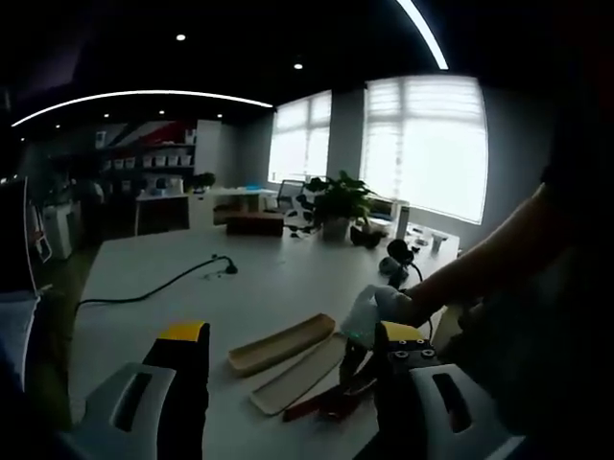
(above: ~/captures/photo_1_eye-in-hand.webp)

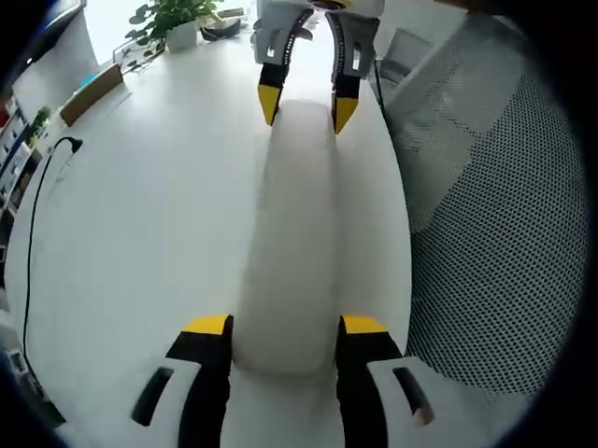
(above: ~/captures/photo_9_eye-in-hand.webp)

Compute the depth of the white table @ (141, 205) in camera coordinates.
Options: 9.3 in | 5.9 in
5.9 in

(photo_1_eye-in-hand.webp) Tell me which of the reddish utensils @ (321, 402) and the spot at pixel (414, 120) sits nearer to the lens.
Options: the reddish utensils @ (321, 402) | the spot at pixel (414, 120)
the reddish utensils @ (321, 402)

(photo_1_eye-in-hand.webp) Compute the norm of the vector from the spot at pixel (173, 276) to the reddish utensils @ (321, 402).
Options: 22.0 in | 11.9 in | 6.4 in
22.0 in

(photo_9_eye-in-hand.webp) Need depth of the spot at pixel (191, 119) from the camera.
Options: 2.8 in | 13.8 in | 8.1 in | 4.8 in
8.1 in

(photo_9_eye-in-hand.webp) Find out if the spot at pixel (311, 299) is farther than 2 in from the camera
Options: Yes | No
Yes

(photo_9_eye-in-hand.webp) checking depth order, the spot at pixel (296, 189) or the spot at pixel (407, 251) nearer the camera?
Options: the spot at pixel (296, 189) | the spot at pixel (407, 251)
the spot at pixel (296, 189)

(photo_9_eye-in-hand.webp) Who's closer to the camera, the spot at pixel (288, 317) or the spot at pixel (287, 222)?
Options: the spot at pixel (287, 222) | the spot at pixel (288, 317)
the spot at pixel (288, 317)

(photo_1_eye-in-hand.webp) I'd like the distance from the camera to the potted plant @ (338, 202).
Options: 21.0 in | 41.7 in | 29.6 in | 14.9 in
41.7 in

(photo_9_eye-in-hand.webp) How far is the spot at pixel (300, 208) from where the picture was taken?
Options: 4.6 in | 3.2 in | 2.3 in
4.6 in

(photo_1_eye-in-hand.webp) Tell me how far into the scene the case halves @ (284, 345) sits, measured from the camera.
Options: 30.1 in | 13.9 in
13.9 in

